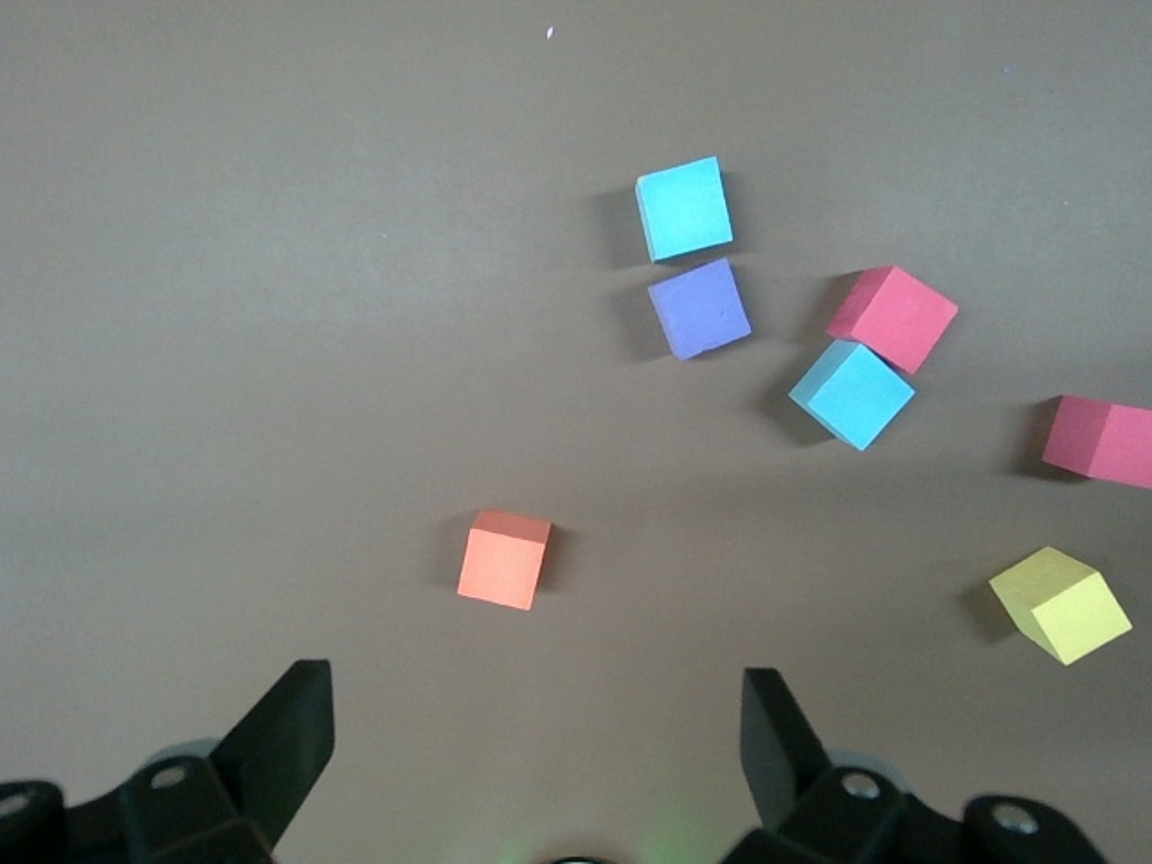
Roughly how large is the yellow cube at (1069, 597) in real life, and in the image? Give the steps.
True size ~ 7.7 cm
Edges: (1019, 629), (1102, 578)
Apparent size = sqrt((1102 - 1019)**2 + (629 - 578)**2) = 97 px
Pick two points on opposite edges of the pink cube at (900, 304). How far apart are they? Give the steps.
True size ~ 6.0 cm
Edges: (873, 349), (917, 279)
Apparent size = sqrt((917 - 873)**2 + (349 - 279)**2) = 83 px
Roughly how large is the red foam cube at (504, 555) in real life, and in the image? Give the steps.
True size ~ 7.8 cm
Edges: (493, 602), (514, 513)
Apparent size = sqrt((514 - 493)**2 + (602 - 513)**2) = 91 px
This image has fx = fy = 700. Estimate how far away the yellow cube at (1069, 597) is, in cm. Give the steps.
Distance = focal length * true size / apparent size = 700 * 7.7 / 97 = 55.6 cm
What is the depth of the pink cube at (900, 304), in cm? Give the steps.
Distance = focal length * true size / apparent size = 700 * 6.0 / 83 = 50.6 cm
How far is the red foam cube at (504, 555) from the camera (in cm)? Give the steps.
Distance = focal length * true size / apparent size = 700 * 7.8 / 91 = 60.0 cm
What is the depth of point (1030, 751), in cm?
65.2
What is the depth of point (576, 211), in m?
0.570
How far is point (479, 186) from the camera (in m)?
0.569
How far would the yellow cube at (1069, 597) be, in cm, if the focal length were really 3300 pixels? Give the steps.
Distance = focal length * true size / apparent size = 3300 * 7.7 / 97 = 262.0 cm
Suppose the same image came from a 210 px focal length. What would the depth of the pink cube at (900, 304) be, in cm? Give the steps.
Distance = focal length * true size / apparent size = 210 * 6.0 / 83 = 15.2 cm
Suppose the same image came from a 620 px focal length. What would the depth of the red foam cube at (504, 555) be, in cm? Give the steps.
Distance = focal length * true size / apparent size = 620 * 7.8 / 91 = 53.1 cm
